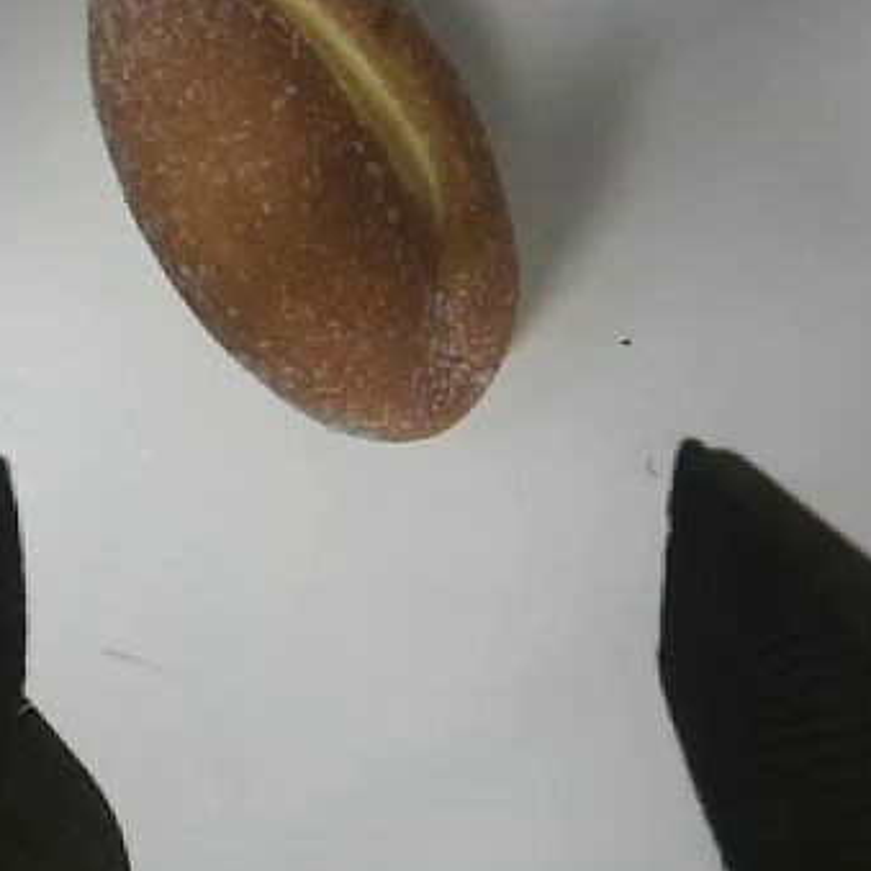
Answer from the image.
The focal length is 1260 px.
To be level with the oval golden-brown crusty bread roll, the gripper must still advance 102 millimeters.
Lining my fingers up with the oval golden-brown crusty bread roll takes a sideways move of 6 millimeters to the left.
